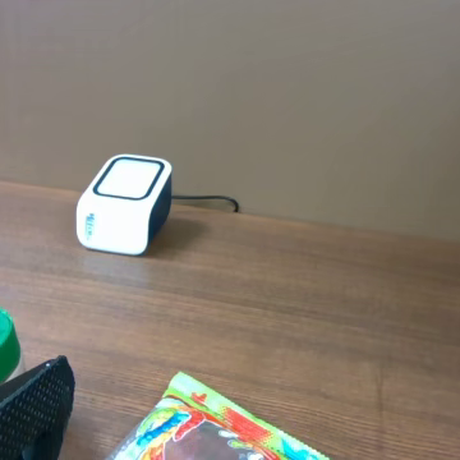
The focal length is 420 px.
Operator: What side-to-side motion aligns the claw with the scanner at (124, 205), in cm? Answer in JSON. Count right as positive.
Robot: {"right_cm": -17.5}
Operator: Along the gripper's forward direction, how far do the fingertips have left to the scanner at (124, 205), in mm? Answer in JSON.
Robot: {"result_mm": 376}
